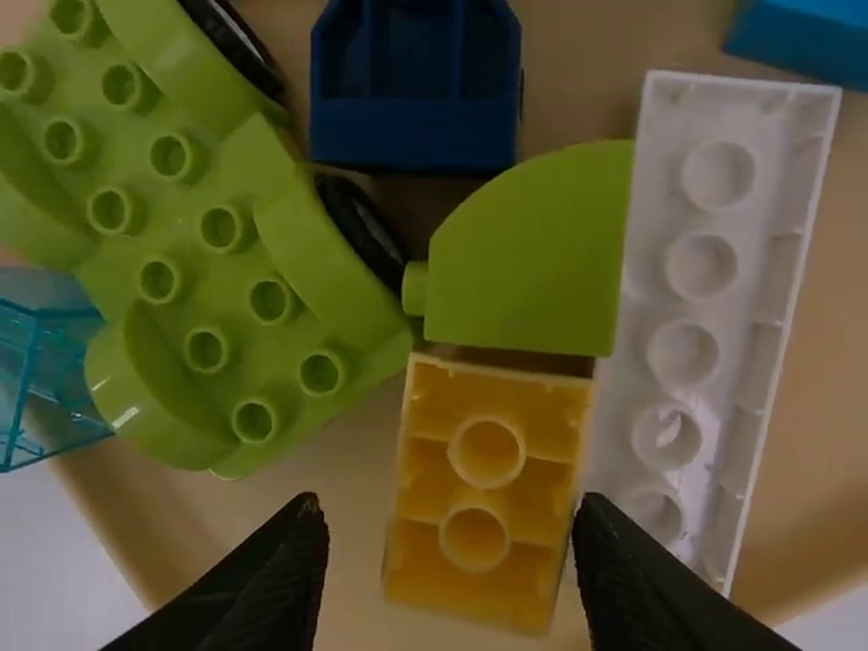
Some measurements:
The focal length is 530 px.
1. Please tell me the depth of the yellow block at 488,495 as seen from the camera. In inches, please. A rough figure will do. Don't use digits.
three inches
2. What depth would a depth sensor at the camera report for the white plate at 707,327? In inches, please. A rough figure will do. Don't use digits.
four inches
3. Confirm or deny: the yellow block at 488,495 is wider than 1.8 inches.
no
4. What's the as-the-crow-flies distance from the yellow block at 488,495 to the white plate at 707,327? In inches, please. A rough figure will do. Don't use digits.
two inches
